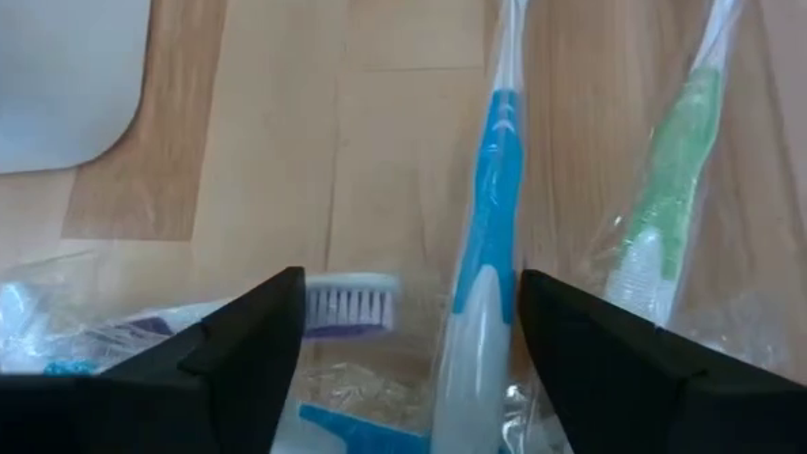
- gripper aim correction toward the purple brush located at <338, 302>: 2.0 centimetres to the left and 0.9 centimetres down.
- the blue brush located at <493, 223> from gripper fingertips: 2.6 centimetres.
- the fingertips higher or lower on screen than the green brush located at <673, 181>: Lower.
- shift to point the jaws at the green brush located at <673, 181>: 6.9 centimetres to the right and 2.2 centimetres up.
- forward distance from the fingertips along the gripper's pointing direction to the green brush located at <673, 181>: 1.6 centimetres.
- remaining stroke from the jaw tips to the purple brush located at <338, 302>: 0.7 centimetres.
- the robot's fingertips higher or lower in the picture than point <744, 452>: Higher.
